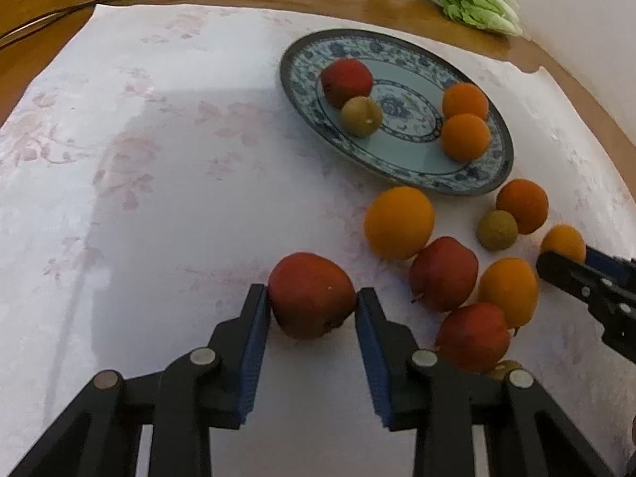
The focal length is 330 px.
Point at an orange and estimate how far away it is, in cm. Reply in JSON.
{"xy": [401, 216], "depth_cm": 13.7}
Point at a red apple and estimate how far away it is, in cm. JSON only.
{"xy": [348, 78], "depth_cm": 18.5}
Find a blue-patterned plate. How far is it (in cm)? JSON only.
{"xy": [410, 78], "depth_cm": 24.7}
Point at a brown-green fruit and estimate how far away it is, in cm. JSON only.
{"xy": [496, 230], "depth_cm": 16.0}
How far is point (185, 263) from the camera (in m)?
0.133
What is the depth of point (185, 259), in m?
0.134
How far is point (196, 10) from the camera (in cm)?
27.5
